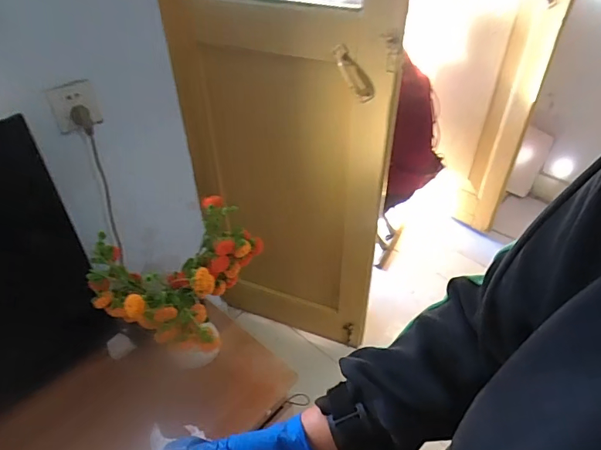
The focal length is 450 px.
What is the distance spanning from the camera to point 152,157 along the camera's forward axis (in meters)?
1.26

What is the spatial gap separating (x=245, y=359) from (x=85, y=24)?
2.978ft

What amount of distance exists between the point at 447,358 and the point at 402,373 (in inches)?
1.59

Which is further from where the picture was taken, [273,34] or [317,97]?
[317,97]

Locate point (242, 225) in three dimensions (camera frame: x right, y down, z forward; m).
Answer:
(-0.207, 0.001, 1.591)

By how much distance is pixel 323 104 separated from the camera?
3.498ft

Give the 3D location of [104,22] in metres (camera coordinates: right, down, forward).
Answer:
(-0.467, -0.482, 1.094)

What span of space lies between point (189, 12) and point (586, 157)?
2018mm

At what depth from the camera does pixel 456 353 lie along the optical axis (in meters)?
0.37

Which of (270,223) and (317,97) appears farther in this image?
(270,223)

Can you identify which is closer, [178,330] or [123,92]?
[178,330]

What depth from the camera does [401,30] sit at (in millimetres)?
865

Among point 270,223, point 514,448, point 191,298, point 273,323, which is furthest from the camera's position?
point 273,323

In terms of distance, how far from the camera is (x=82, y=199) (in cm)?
101.0

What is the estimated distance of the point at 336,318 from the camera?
1.55 meters

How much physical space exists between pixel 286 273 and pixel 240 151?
1.481 feet

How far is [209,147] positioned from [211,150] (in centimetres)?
1.8

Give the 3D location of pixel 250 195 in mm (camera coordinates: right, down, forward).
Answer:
(-168, -98, 1513)

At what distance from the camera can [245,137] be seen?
1329 millimetres

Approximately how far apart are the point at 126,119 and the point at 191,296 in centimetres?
57.6

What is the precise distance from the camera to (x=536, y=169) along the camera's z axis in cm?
227.2

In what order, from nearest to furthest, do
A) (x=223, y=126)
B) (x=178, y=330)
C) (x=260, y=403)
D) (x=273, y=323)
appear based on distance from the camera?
(x=178, y=330)
(x=260, y=403)
(x=223, y=126)
(x=273, y=323)

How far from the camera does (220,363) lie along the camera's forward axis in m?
1.09
